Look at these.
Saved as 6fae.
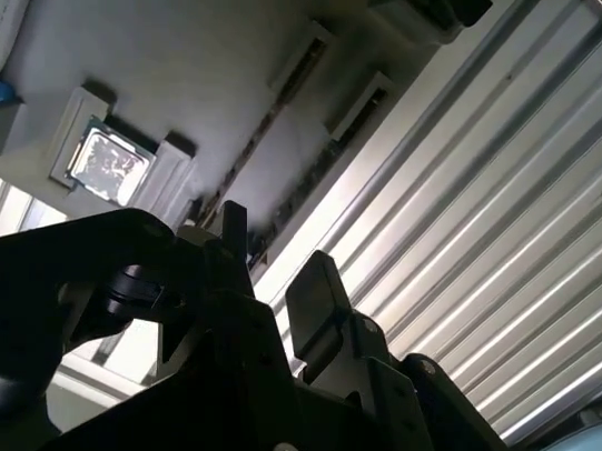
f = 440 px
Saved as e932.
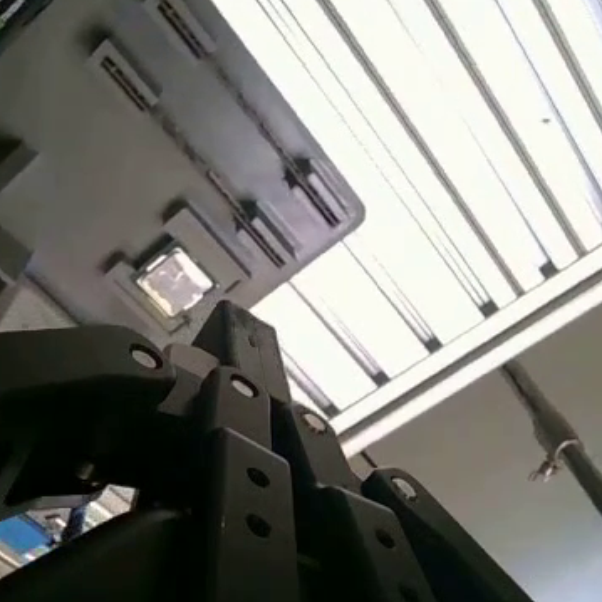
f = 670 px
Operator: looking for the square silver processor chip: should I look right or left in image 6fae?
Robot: Left
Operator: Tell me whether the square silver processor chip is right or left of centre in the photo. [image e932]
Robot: Left
